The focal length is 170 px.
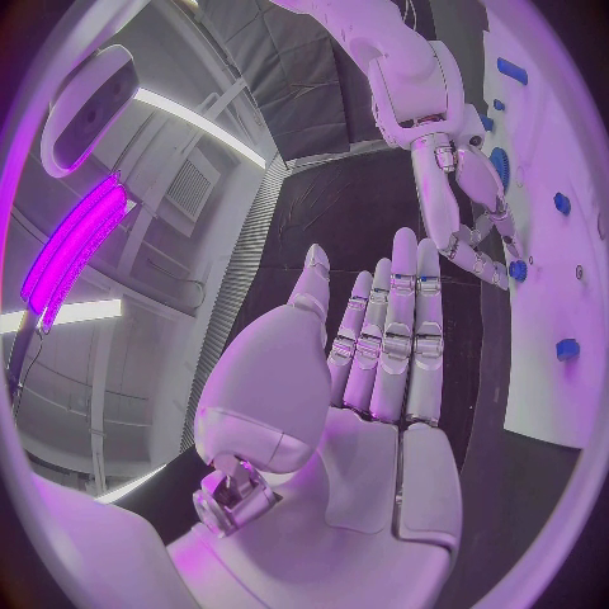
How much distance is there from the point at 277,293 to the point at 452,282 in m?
0.95

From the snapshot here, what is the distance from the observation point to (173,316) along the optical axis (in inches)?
59.48

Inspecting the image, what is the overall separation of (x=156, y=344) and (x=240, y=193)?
1.71 m

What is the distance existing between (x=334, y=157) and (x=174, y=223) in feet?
5.95

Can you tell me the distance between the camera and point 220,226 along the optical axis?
180.5 cm

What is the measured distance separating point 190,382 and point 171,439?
50.2 centimetres

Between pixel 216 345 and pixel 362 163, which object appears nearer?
pixel 362 163

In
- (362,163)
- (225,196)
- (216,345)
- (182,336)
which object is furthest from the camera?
(225,196)

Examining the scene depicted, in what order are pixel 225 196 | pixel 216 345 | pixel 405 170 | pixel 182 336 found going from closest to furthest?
pixel 405 170 → pixel 216 345 → pixel 182 336 → pixel 225 196

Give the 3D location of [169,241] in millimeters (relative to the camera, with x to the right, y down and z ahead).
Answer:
(-1577, -601, 1546)

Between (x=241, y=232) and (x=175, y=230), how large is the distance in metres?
0.89

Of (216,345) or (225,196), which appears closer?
(216,345)

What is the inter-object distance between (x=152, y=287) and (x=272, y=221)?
4.810ft

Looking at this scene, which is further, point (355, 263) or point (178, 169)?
point (178, 169)

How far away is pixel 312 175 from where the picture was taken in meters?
1.28

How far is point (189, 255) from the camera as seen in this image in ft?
5.72

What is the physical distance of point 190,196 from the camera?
163.9 cm

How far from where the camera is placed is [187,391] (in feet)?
4.13

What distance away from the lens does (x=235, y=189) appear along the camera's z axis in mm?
1933

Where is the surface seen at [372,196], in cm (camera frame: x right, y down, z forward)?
(39.9, -54.4, 92.3)

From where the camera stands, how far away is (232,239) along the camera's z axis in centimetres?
165.0

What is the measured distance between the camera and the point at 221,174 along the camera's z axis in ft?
6.19

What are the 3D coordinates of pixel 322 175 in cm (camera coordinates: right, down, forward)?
(12.6, -84.0, 121.8)
